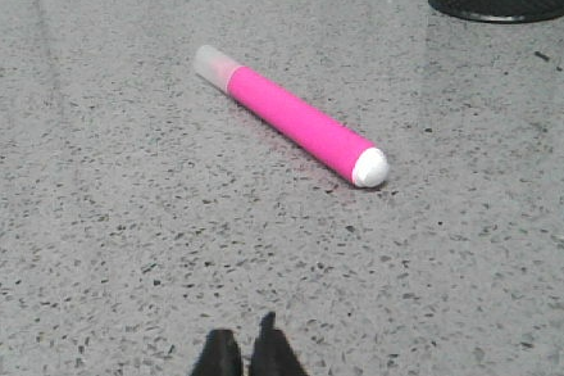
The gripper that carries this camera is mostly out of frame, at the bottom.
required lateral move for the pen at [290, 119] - Right
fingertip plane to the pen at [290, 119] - 6.0 inches
